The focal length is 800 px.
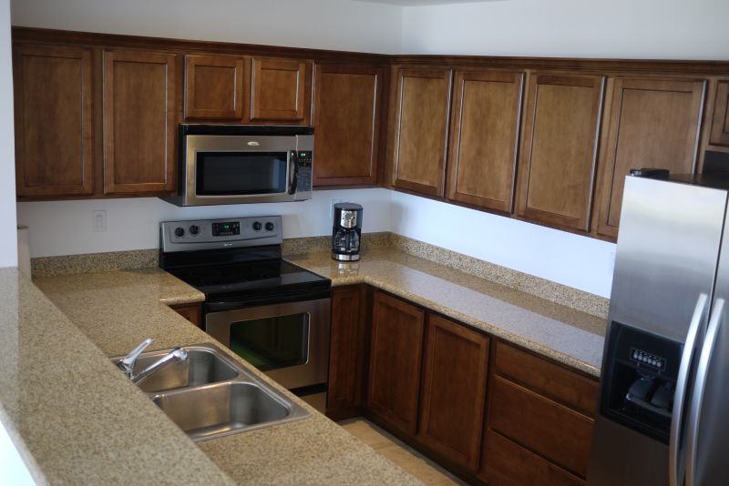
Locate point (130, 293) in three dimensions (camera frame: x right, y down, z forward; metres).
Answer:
(-1.09, 0.24, 3.75)

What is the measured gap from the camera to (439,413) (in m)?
4.03

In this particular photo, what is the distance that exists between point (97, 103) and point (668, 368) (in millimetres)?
2664

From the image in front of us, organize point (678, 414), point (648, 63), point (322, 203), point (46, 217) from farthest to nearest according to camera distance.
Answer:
point (322, 203), point (46, 217), point (648, 63), point (678, 414)

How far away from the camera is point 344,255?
15.2 ft

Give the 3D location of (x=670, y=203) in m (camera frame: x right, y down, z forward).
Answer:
(1.01, -0.13, 2.64)

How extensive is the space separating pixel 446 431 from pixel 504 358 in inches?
24.6

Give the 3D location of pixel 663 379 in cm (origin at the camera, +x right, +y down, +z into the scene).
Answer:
(103, 47, 276)

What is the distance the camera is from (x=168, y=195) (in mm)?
3967

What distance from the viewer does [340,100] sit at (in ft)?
14.5

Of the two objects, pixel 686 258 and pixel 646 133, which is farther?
pixel 646 133

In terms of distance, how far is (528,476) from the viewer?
3557mm

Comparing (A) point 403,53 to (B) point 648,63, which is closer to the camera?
(B) point 648,63

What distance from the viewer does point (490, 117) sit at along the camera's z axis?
393 centimetres

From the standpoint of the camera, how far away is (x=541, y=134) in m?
3.67

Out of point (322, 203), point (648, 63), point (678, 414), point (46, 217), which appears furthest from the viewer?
point (322, 203)

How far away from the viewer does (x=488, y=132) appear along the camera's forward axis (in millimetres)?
3945

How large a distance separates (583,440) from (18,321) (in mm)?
2194

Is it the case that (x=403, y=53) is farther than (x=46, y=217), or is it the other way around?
(x=403, y=53)

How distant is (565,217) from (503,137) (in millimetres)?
543

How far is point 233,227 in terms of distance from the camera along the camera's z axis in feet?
14.6

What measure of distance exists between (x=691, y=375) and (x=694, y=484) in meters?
0.37

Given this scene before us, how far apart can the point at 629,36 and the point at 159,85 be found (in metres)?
2.18
